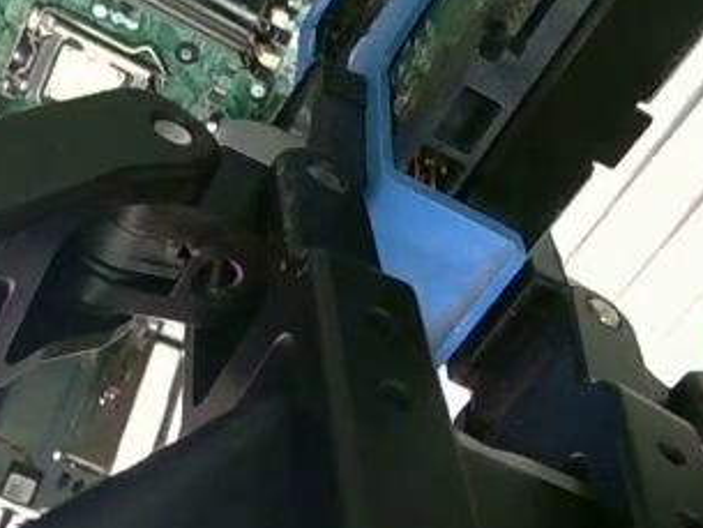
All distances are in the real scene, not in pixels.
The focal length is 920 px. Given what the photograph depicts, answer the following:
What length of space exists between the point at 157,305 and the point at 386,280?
3.3 centimetres

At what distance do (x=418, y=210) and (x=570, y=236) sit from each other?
40.2 cm

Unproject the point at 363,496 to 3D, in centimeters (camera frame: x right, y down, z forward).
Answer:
(0.1, 1.8, 7.2)

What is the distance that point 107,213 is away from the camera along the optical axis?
0.338ft

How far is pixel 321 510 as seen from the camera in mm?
74

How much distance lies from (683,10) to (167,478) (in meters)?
0.087

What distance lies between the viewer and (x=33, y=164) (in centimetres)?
9.4

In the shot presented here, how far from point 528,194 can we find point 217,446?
0.224ft

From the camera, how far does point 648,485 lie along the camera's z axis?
9.1cm

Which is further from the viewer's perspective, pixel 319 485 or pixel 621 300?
pixel 621 300

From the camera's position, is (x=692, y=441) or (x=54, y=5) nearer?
(x=692, y=441)

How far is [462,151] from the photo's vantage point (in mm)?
131

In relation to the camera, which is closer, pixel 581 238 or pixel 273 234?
pixel 273 234

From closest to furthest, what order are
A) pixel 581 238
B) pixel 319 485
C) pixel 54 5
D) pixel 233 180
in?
pixel 319 485 → pixel 233 180 → pixel 54 5 → pixel 581 238

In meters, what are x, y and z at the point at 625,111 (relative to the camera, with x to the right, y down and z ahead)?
(0.038, -0.021, 0.124)

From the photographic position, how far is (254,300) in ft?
0.374

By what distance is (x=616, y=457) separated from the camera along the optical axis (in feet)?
0.317

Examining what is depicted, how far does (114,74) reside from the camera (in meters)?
0.442

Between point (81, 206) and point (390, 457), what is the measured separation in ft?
0.142

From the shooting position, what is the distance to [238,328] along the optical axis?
114 millimetres

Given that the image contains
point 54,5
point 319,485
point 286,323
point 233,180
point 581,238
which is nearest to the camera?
point 319,485

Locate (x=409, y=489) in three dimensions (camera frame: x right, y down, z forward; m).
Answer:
(0.005, 0.018, 0.075)

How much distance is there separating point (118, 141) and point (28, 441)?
355mm
